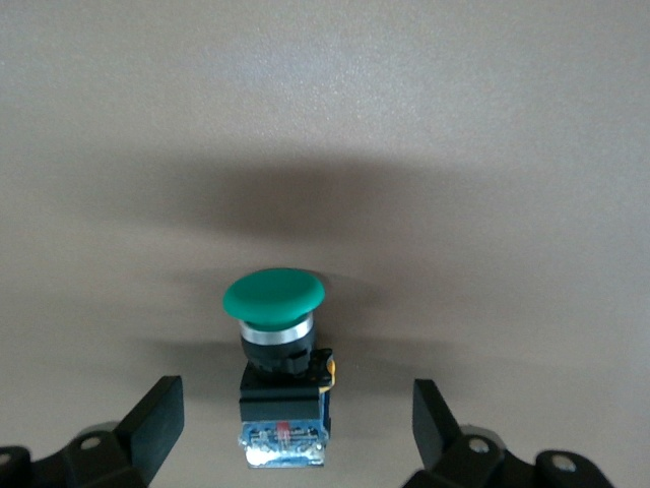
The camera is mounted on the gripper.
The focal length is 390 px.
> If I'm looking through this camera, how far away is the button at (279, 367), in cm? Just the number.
15.0
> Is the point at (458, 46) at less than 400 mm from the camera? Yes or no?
Yes.
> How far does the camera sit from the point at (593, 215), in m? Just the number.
0.159
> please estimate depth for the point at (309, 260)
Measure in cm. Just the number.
16.8
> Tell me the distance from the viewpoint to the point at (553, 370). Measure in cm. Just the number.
17.8
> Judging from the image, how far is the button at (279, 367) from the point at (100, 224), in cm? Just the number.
9.8
